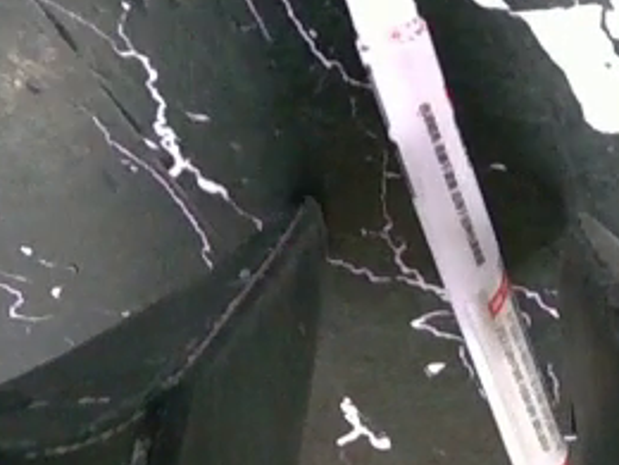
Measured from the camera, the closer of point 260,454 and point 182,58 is point 260,454.
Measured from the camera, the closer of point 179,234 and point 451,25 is point 451,25.
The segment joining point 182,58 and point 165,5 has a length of 8 mm.
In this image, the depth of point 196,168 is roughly 145 mm.
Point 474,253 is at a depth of 144 mm.
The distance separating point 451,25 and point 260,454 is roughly 63 mm.
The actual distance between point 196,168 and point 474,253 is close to 44 mm.
